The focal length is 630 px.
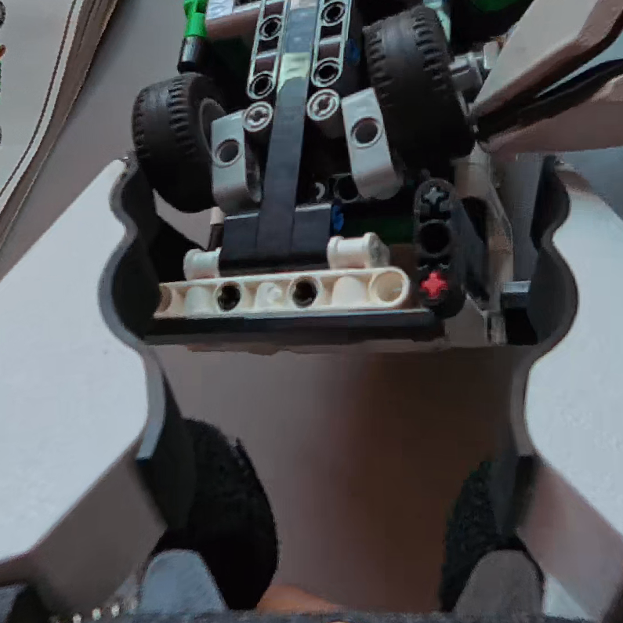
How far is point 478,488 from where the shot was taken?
17.5 centimetres

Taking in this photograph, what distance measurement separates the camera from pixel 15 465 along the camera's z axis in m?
0.075

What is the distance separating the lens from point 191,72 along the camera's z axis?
0.135 metres

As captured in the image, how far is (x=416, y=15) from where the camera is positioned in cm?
10.9

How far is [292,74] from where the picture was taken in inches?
5.12

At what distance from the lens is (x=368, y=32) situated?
114mm

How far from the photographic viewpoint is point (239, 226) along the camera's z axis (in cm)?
12.5

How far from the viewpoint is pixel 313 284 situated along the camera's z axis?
4.55 inches
